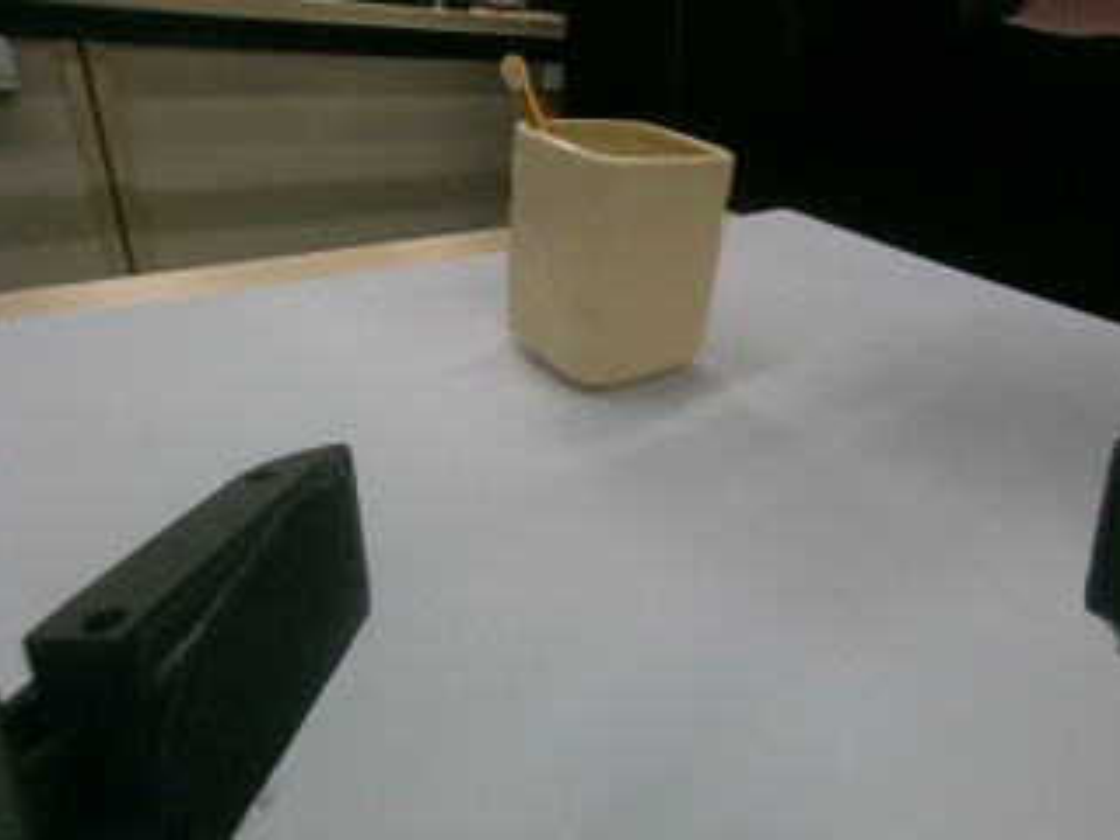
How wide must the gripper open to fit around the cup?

Looks like 9.9 cm.

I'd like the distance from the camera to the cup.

32.6 cm.

